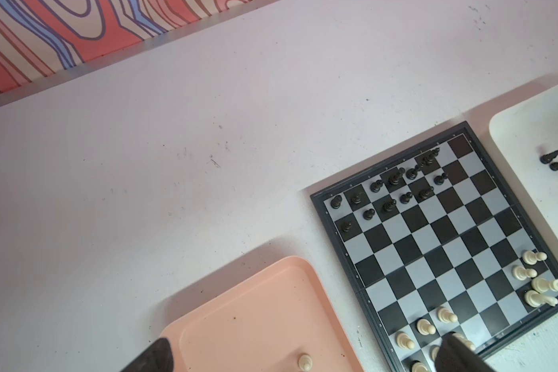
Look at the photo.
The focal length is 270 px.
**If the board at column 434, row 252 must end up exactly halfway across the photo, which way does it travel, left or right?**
left

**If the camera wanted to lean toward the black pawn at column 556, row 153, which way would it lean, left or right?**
right

